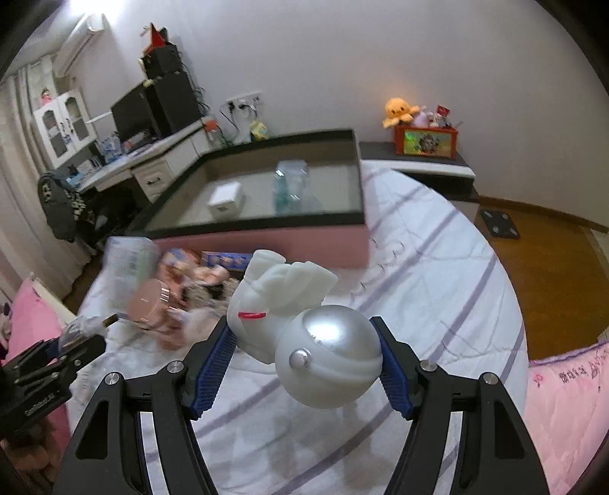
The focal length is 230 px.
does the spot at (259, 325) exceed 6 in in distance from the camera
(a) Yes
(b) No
b
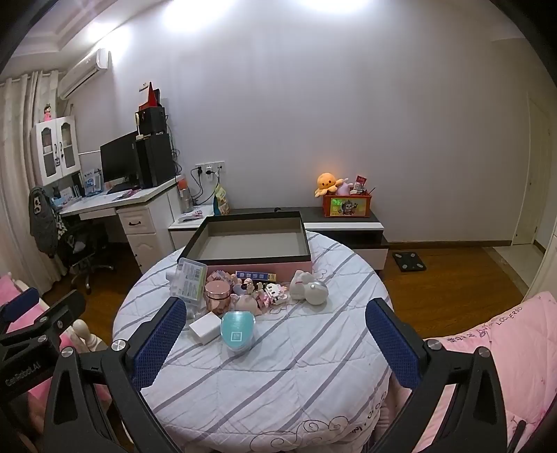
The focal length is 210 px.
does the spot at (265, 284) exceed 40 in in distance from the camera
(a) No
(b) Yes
a
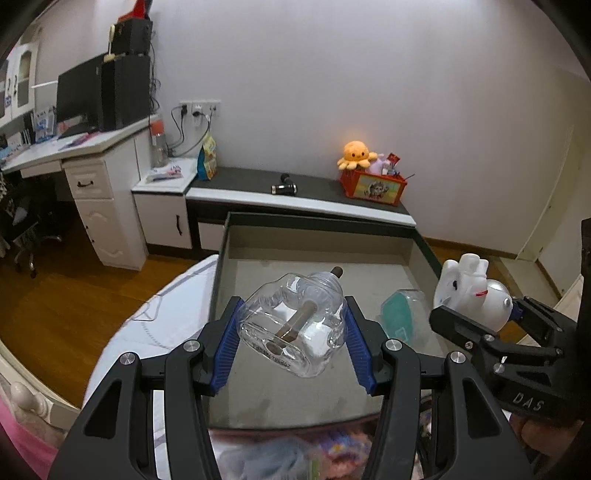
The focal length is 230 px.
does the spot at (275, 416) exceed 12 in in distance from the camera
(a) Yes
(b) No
b
